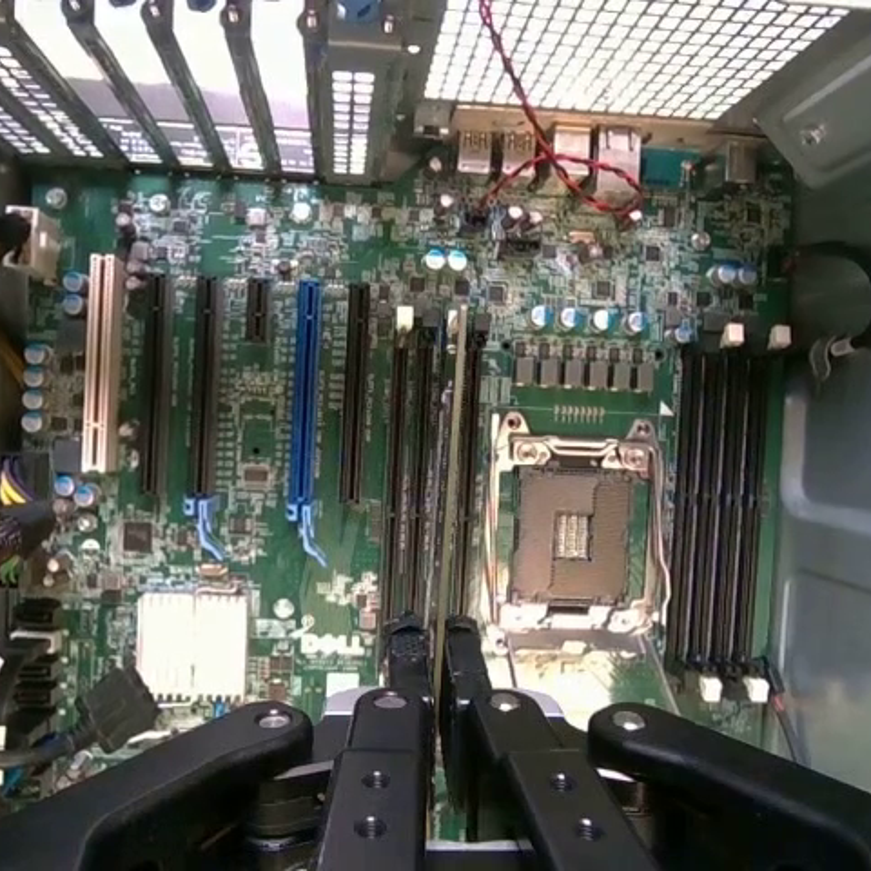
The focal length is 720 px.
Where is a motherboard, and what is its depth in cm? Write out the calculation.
Position in the image: (325, 412)
Edges: (24, 443), (777, 445)
Size in pixels = √((777 − 24)² + (445 − 443)²) = 753 px
True size ≈ 32.1 cm
Distance from the camera = focal length × true size / size in pixels = 720 × 32.1 / 753 = 30.7 cm
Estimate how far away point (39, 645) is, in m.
0.282
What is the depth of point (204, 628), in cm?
29.1
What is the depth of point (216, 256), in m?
0.296
